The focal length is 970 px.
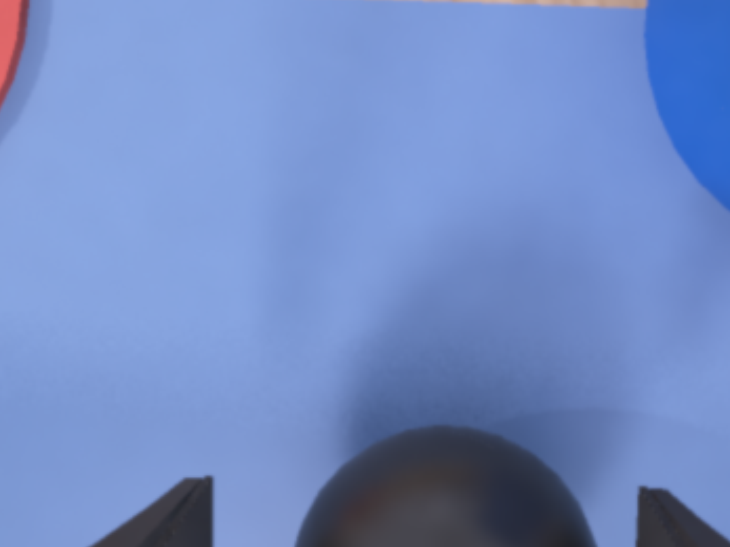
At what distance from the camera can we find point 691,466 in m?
0.199

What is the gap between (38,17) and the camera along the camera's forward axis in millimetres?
196

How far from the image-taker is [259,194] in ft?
0.650

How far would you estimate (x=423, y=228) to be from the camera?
0.644ft

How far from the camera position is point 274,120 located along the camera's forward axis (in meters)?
0.196

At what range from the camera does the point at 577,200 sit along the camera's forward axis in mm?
193

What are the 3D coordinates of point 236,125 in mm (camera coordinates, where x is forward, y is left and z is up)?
(196, 26, 30)

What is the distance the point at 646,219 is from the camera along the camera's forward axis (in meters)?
0.192

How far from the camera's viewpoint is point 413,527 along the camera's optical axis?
15.5cm

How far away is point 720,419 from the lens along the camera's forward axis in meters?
0.197

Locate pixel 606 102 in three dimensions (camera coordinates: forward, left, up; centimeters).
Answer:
(18.9, -4.8, 3.4)

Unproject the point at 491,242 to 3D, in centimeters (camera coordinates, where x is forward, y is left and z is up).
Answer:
(19.6, -2.6, 0.6)
